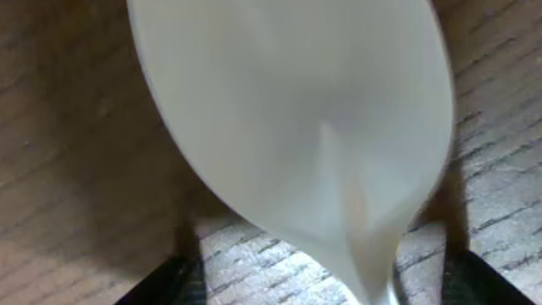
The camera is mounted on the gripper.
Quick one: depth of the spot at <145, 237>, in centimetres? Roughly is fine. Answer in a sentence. The spot at <145, 237> is at a depth of 10 cm.
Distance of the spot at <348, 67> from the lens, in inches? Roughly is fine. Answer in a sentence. The distance between the lens and the spot at <348, 67> is 3 in.
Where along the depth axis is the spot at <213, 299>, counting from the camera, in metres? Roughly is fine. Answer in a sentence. The spot at <213, 299> appears at a camera distance of 0.10 m.
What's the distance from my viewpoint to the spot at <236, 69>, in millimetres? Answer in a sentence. In this image, the depth of the spot at <236, 69> is roughly 81 mm.
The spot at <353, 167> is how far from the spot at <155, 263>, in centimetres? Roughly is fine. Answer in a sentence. The direct distance between the spot at <155, 263> and the spot at <353, 167> works out to 4 cm.
